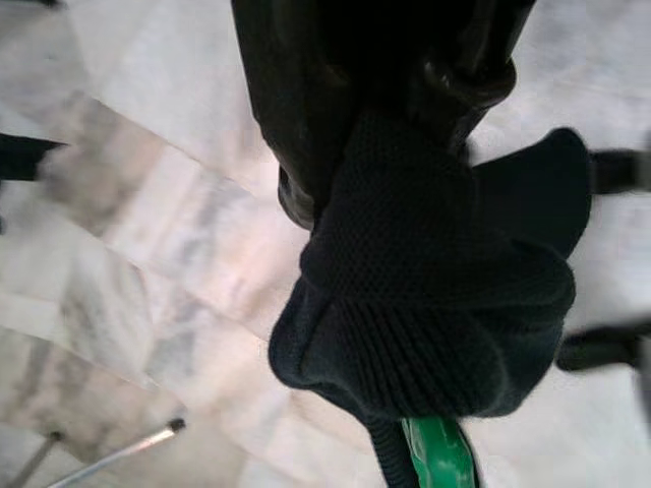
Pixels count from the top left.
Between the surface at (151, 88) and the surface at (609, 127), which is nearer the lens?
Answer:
surface at (609, 127)
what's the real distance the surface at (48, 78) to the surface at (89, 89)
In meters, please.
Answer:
0.124
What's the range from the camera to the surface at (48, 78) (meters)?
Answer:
0.947
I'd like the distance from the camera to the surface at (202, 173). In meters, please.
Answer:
0.846
